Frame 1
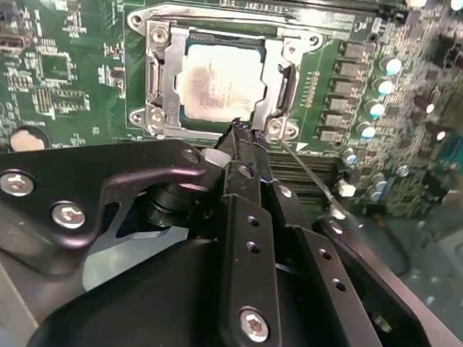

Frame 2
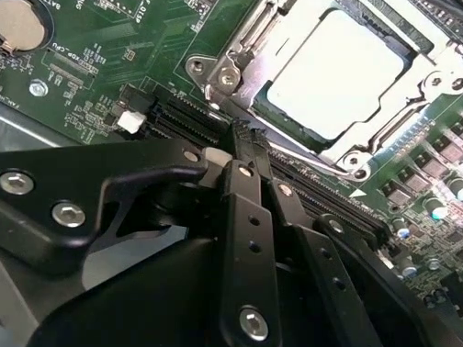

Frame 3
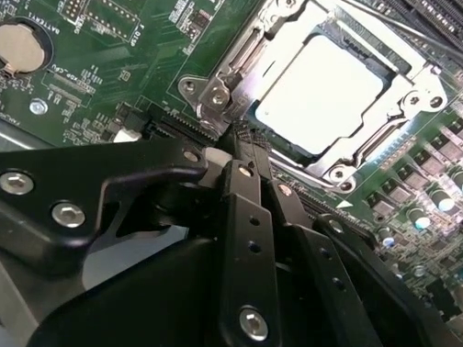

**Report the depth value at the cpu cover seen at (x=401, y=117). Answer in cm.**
16.2 cm

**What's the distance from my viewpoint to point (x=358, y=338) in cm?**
7.1 cm

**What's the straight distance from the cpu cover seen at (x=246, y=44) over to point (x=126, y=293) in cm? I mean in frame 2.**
10.5 cm

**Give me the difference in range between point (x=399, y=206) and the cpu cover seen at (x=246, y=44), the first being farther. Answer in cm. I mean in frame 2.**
5.2 cm

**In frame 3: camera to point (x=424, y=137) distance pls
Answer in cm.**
17.3 cm

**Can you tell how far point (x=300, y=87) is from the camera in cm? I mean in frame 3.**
15.0 cm

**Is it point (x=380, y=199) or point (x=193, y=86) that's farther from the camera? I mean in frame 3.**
point (x=380, y=199)

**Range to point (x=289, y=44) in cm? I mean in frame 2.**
13.7 cm

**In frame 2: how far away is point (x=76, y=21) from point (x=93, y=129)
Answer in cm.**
4.7 cm

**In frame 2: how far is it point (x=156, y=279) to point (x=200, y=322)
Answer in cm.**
1.2 cm

